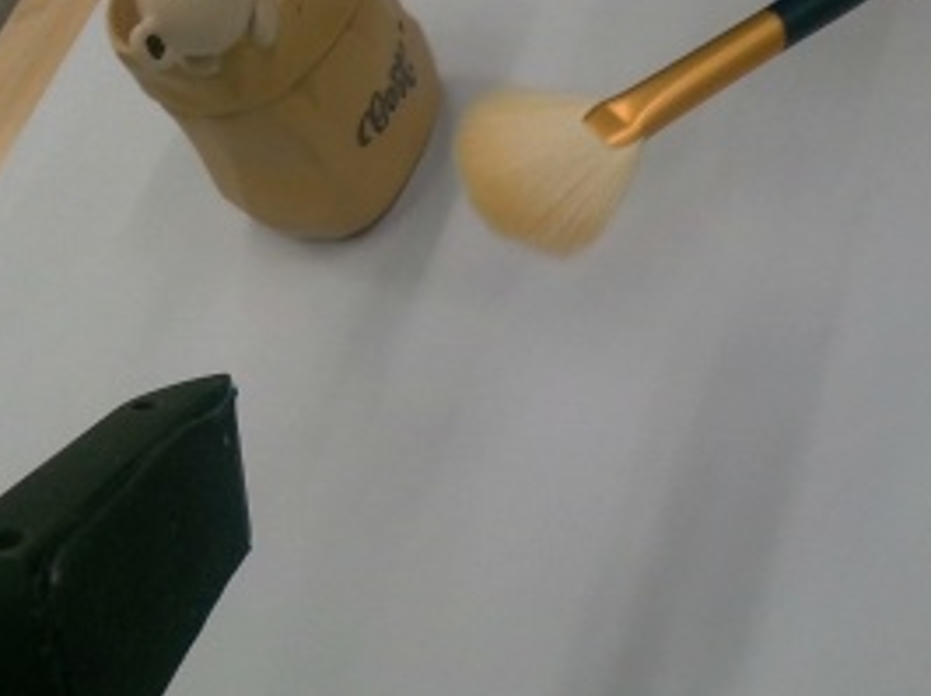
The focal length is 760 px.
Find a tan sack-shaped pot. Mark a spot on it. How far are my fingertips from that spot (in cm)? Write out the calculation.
Where the fingertips would meet: at (585, 412), depth ≈ 11.2 cm
Tan sack-shaped pot: at (302, 110), depth ≈ 20.7 cm
Forward = object depth − fingertip depth = 20.7 − 11.2 = 9.5 cm
Right of the fingertips ≈ -6.9 cm
Down from the fingertips ≈ -8.1 cm
Distance = √(forward² + right² + down²) = √(9.5² + (-6.9)² + (-8.1)²) = 14.3 cm
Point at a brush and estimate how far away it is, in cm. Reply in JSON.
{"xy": [547, 145], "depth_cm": 11.1}
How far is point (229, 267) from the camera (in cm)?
26.9
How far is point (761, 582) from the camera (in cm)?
18.1
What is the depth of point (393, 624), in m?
0.205
